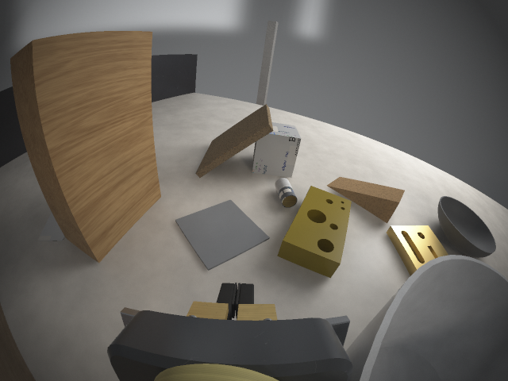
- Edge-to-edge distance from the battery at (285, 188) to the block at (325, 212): 0.011 meters
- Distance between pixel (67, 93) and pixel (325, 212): 0.334 meters
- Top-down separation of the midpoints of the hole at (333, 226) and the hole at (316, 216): 0.028 meters
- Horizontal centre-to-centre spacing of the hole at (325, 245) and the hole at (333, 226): 0.040 meters
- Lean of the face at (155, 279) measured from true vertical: 90 deg
